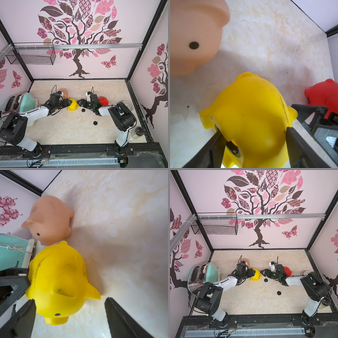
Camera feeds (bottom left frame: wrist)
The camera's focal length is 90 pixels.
Give the end-effector-frame move to the peach piggy bank @ (51, 217), all three parts. Answer in a sentence. -> Move the gripper 0.045 metres left, 0.054 metres up and 0.165 metres forward.
